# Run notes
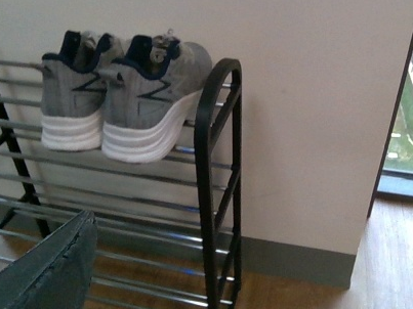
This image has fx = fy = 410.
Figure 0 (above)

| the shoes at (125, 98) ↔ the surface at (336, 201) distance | 40.5 cm |
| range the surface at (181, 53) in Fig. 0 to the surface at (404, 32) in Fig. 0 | 28.3 cm |
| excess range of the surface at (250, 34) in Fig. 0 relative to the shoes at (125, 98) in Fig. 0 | 8.0 cm |
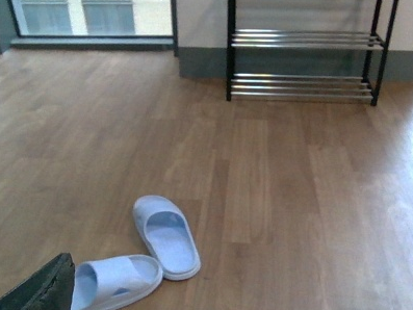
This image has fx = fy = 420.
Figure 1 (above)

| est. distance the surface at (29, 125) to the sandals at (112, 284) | 83.8 cm |
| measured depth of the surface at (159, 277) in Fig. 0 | 93.7 cm |
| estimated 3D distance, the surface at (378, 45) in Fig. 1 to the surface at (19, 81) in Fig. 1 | 138.0 cm |
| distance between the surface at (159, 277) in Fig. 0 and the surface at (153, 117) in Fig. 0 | 57.3 cm |
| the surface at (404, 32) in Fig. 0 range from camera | 49.3 cm |
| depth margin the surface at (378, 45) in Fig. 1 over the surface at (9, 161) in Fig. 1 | 33.8 cm |
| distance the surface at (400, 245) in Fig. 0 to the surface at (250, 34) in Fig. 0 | 74.4 cm |
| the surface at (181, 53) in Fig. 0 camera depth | 46.3 cm |
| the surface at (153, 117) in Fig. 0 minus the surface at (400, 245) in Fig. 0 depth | -54.1 cm |
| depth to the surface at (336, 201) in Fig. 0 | 67.9 cm |
